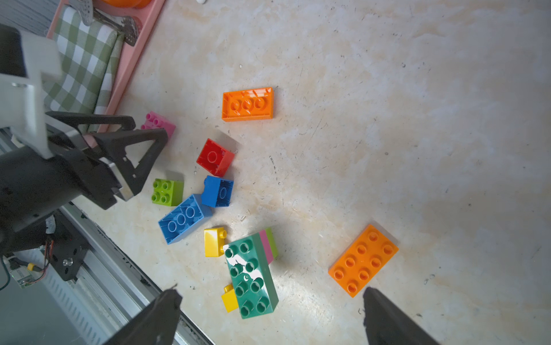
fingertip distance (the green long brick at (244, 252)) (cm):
7.9
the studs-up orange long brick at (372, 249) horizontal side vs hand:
right
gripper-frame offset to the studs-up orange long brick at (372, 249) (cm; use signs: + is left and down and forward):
-9.5, +4.8, +7.7
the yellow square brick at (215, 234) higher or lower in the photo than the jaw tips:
higher
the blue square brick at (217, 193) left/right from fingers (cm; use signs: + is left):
+6.2
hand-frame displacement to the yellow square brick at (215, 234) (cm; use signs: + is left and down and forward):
+6.9, +6.6, +11.8
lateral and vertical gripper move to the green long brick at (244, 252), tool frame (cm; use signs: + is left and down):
+2.5, +3.9
